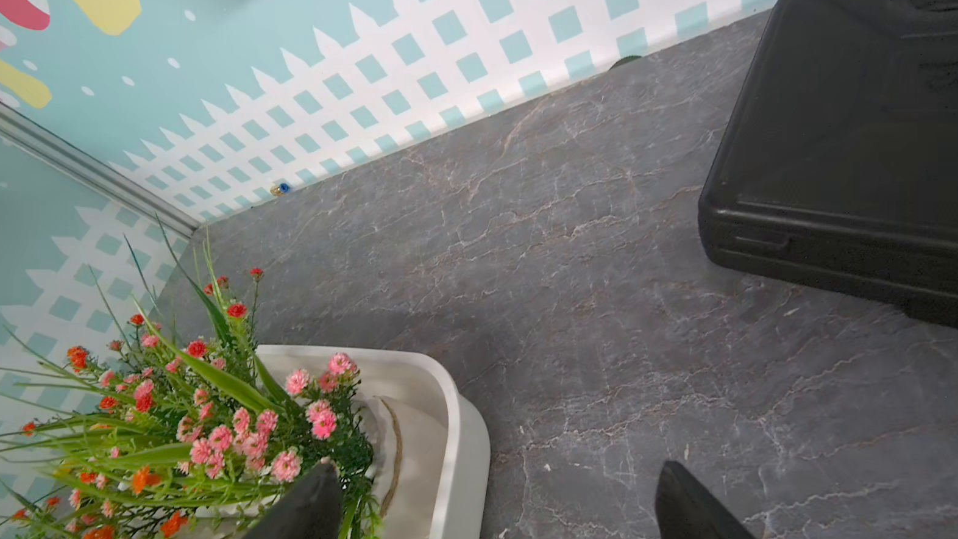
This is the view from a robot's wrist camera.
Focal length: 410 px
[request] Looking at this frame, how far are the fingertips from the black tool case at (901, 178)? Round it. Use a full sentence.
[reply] The gap between the jaw tips and the black tool case is about 23 cm.
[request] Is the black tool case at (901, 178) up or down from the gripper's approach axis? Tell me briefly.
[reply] Move up.
